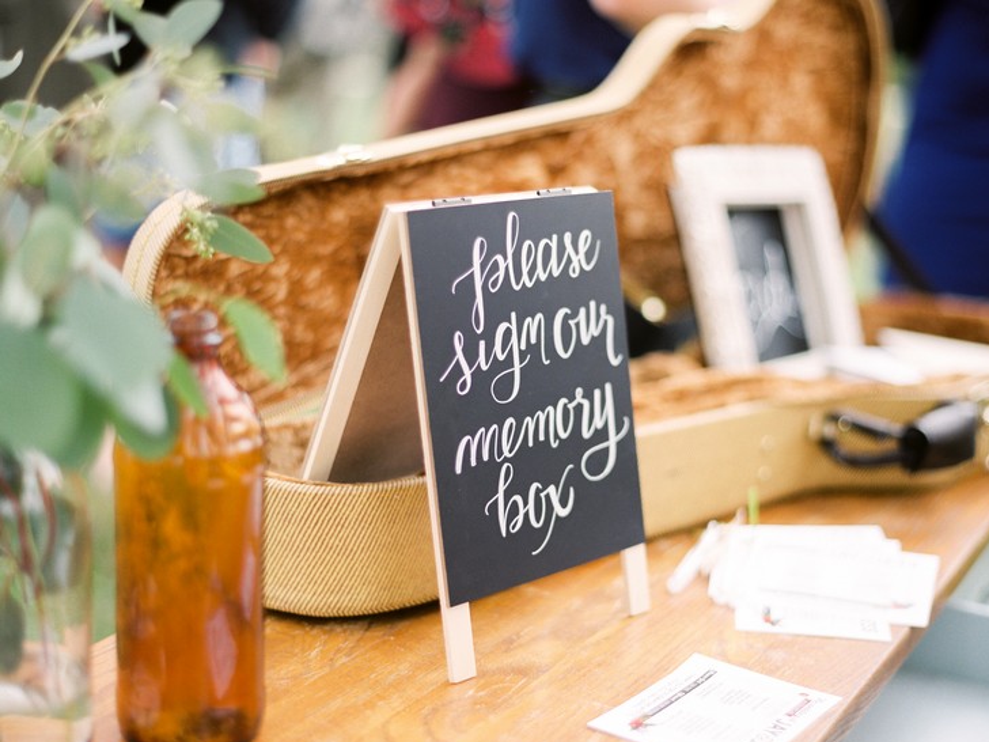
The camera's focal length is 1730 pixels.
> Please tell me the depth of point (x=723, y=337) as seen from the camera.
Around 1.574 meters
> Length of the straight line joining the amber glass bottle at pixel (x=192, y=571) and the paper card on table at pixel (x=716, y=714)?
Around 0.326 meters
> how far behind the amber glass bottle at pixel (x=192, y=571), depth-wise, is the photograph in frame at pixel (x=762, y=254)?
Around 0.758 meters
> For this image, determine the depth of the paper card on table at pixel (x=716, y=714).
Around 1.037 meters
